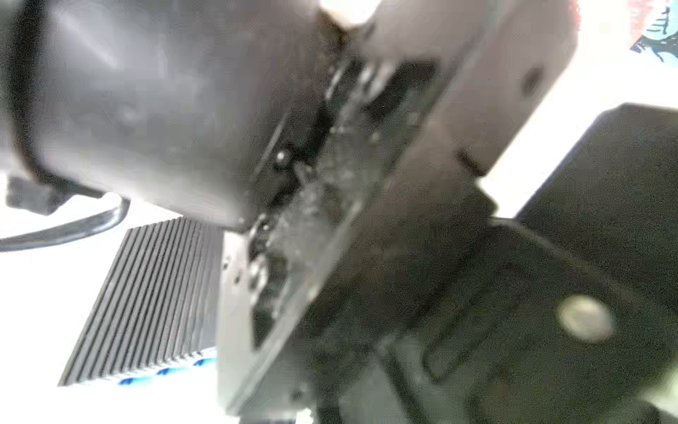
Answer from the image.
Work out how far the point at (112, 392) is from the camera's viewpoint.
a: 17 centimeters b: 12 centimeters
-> b
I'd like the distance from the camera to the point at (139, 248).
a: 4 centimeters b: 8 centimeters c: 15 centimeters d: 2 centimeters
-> c
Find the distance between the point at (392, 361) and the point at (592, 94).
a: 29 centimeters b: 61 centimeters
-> a
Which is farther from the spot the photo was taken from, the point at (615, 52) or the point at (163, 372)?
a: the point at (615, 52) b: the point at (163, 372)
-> a
